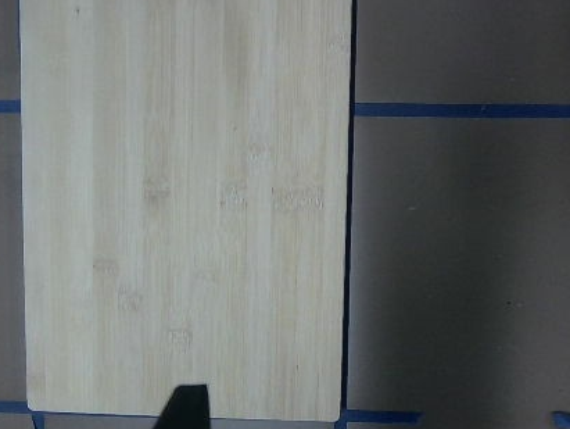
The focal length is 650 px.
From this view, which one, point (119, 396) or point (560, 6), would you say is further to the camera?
point (119, 396)

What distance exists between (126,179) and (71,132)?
0.053m

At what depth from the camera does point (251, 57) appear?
0.465 m

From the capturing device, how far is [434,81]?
459 mm

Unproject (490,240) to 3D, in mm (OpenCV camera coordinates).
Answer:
(153, 20, 475)

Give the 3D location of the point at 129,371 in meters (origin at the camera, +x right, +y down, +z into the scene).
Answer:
(-0.118, 0.120, 0.516)

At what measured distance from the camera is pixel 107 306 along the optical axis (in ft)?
1.668

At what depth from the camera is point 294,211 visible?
0.480m

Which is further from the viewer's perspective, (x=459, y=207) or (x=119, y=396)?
(x=119, y=396)

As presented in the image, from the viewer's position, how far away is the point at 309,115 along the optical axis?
0.467 m

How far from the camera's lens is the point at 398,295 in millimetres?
491

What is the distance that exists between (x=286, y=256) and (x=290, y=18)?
0.565 ft

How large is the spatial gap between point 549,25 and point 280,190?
0.226 meters

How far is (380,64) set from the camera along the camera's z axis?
18.25 inches

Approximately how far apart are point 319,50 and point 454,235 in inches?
6.62

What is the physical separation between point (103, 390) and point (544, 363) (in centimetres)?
34.0

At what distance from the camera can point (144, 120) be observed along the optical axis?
0.481 m

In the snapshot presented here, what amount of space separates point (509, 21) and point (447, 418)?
11.96 inches

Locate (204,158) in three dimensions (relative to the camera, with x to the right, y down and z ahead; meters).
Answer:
(-0.058, -0.041, 0.480)

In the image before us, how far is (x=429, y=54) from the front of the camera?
456 mm
